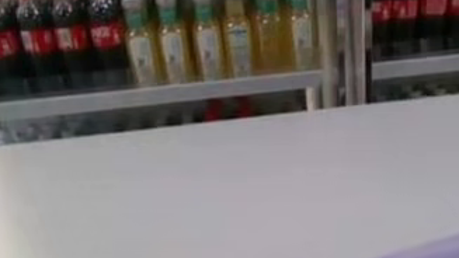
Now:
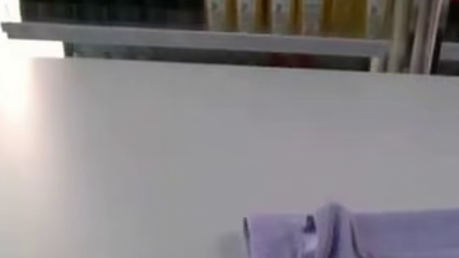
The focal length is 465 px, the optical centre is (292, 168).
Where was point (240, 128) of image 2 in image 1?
[196, 195]
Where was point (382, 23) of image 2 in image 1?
[311, 53]
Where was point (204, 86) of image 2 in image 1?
[148, 154]
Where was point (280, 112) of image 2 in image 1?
[233, 170]
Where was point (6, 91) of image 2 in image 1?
out of view
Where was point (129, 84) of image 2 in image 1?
[68, 166]
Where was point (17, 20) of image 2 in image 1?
out of view
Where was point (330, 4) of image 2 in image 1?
[258, 43]
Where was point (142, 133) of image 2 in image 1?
[92, 221]
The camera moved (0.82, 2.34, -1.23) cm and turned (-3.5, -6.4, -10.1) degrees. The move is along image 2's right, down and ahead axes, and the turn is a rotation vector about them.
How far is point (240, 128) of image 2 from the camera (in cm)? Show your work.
In image 1: (196, 195)
Lens distortion: small
Corrected for the turn = (196, 195) rotated by (3.5, 6.4, 10.1) degrees = (248, 154)
Parallax in y = 154 - 128 = 26 px
Pixels from centre = 154 - 168 = -14 px
Depth = (focal length * move down - pixels from centre * move ahead) / parallax = (465 * 2.34 - (-14) * (-1.23)) / 26 = (1088.1 - 17.22) / 26 = 1070.88 / 26 = 41.2 cm
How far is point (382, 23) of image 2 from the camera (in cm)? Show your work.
In image 1: (311, 53)
Lens distortion: small
Corrected for the turn = (311, 53) rotated by (3.5, 6.4, 10.1) degrees = (387, 31)
Parallax in y = 31 - 23 = 8 px, too small to triangulate
Depth by eye: about 105.5 cm
